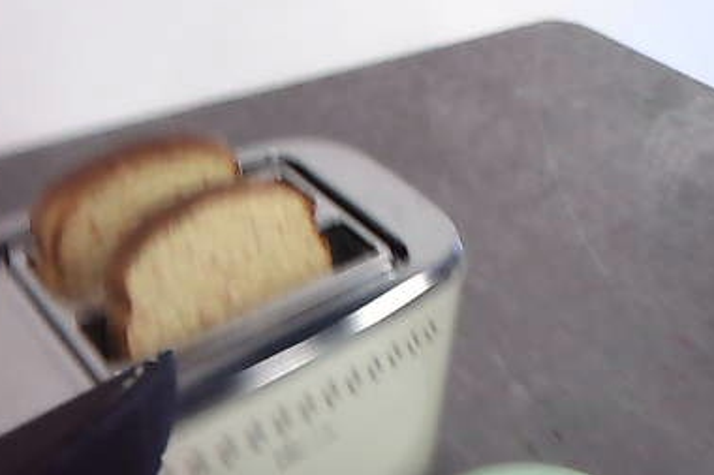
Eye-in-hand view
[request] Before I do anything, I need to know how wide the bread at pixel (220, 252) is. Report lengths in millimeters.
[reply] 59 millimeters
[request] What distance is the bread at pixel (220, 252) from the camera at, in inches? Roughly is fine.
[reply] 15 inches
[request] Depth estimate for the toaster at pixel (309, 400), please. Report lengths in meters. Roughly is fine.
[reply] 0.39 meters
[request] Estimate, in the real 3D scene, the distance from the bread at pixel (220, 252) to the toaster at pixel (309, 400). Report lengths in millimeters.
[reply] 78 millimeters
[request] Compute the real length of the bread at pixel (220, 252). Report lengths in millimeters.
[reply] 100 millimeters
